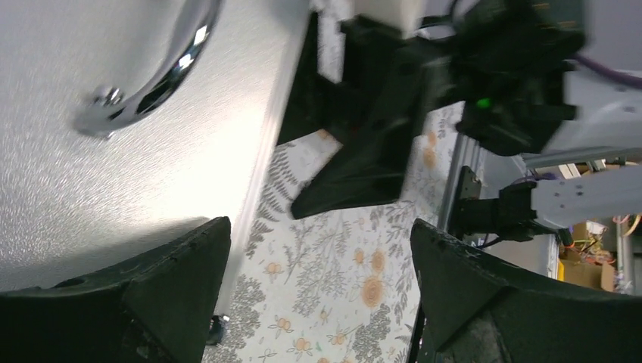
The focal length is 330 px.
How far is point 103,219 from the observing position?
127mm

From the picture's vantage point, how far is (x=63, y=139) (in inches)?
4.80

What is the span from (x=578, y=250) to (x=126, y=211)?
355.5 centimetres

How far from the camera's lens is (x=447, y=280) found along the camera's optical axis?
0.10 meters

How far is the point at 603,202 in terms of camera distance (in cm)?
41.0

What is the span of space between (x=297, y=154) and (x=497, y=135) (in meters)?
0.21

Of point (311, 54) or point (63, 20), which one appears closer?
point (63, 20)

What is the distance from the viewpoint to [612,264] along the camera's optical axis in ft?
9.51

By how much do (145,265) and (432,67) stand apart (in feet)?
0.52

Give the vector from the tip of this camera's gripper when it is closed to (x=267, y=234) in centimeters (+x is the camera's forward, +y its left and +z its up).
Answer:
(20.5, 5.8, -3.5)

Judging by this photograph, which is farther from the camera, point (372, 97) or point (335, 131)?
point (335, 131)

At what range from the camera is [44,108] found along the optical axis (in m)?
0.12

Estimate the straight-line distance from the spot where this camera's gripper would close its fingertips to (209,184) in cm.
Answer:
5.6

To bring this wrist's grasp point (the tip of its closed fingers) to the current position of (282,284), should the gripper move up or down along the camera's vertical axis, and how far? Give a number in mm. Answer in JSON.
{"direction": "down", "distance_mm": 91}

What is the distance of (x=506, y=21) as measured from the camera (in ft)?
0.69

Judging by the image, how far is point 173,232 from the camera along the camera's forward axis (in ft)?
0.47

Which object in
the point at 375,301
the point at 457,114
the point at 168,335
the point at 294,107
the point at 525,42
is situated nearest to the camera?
the point at 168,335

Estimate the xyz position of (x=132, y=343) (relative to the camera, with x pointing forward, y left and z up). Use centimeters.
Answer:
(7.4, 4.4, -3.7)

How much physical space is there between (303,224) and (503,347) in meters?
0.32

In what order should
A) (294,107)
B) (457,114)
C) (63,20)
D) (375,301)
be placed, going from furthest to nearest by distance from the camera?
(457,114) > (375,301) > (294,107) > (63,20)

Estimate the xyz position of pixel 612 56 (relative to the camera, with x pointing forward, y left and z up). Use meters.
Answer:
(0.580, -0.521, 0.232)

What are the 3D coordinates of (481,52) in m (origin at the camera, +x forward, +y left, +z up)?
(0.229, -0.113, 0.094)

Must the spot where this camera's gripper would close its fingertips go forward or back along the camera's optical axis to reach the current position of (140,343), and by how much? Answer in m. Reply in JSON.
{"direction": "back", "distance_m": 0.072}

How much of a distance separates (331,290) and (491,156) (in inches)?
21.00

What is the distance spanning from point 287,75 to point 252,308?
24.3 centimetres

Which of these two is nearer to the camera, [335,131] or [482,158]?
[335,131]

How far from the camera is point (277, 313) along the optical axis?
35.1 centimetres
